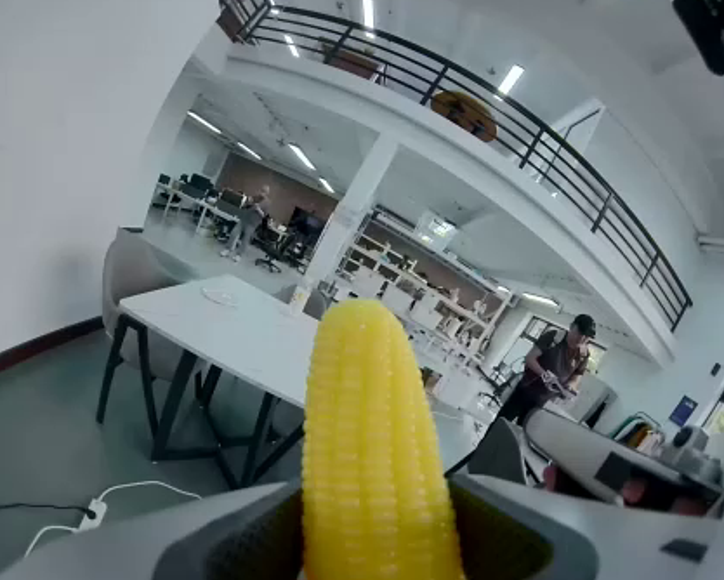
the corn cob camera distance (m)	0.07
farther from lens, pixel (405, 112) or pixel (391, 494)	pixel (405, 112)
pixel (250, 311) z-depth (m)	0.99
